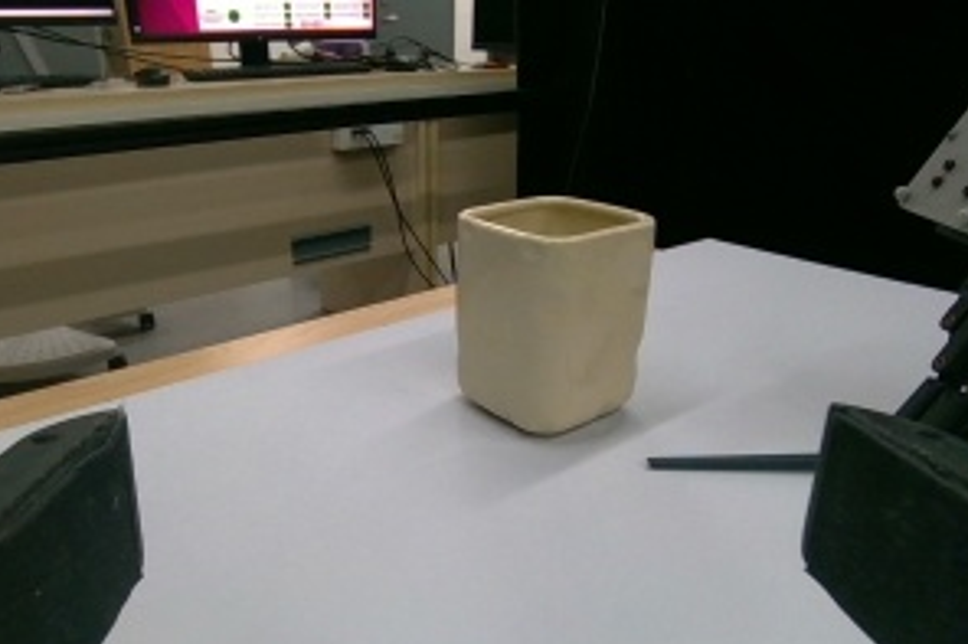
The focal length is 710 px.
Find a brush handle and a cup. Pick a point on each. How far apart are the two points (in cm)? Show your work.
Brush handle: at (730, 462), depth ~ 34.3 cm
Cup: at (554, 312), depth ~ 33.6 cm
Gap across the image ~ 11.3 cm
Depth gap = 34.3 - 33.6 = 0.7 cm
Straight-line distance = sqrt(gap across the image**2 + depth gap**2) = sqrt(11.3**2 + 0.7**2) = 11.3 cm
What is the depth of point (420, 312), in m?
0.62
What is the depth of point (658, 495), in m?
0.33
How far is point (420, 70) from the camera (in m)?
1.72
